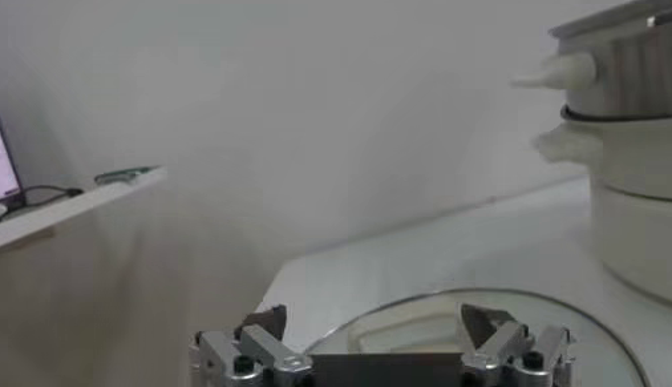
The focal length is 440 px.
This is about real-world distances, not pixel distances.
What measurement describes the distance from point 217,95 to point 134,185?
0.23 meters

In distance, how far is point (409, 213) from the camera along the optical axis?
0.70 metres

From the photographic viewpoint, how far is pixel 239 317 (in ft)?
2.61

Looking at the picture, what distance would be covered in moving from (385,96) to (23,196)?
567 millimetres

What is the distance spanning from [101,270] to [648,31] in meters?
0.87

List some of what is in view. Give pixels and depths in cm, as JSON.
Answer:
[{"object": "lid", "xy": [614, 362], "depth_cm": 28.0}]

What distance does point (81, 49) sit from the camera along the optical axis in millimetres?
717

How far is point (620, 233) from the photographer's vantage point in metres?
0.33

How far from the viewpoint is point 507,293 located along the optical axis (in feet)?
1.34

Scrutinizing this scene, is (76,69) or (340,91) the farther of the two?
(76,69)

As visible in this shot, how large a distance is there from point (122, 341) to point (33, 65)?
514mm

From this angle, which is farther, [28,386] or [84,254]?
[28,386]

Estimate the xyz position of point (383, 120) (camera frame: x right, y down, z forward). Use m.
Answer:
(0.073, -0.111, 0.669)

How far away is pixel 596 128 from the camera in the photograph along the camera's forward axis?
1.029ft

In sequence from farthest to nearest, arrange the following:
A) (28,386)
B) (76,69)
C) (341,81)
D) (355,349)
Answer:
1. (28,386)
2. (76,69)
3. (341,81)
4. (355,349)

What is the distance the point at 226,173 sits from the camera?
731 mm

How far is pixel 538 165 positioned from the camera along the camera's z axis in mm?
648

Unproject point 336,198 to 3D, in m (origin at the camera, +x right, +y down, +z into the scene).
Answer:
(0.002, 0.009, 0.712)
